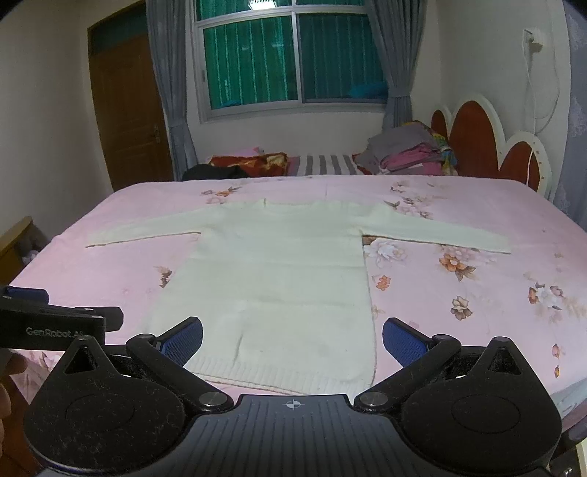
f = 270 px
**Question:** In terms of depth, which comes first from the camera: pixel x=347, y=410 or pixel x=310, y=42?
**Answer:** Comparing how far pixel x=347, y=410 and pixel x=310, y=42 are from the camera, the nearer is pixel x=347, y=410.

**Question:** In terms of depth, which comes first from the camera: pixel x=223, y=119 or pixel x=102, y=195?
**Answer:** Comparing how far pixel x=223, y=119 and pixel x=102, y=195 are from the camera, the nearer is pixel x=223, y=119.

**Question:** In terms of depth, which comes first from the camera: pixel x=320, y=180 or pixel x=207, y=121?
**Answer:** Comparing how far pixel x=320, y=180 and pixel x=207, y=121 are from the camera, the nearer is pixel x=320, y=180.

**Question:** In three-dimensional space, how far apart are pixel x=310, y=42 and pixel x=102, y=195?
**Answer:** The distance of pixel x=310, y=42 from pixel x=102, y=195 is about 2.71 metres.

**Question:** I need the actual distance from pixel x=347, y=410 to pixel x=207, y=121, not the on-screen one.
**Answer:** The real-world distance between pixel x=347, y=410 and pixel x=207, y=121 is approximately 2.57 metres.

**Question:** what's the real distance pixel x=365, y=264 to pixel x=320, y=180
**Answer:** Pixel x=365, y=264 and pixel x=320, y=180 are 0.48 metres apart.

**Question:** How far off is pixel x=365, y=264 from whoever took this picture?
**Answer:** The camera is separated from pixel x=365, y=264 by 0.51 metres.

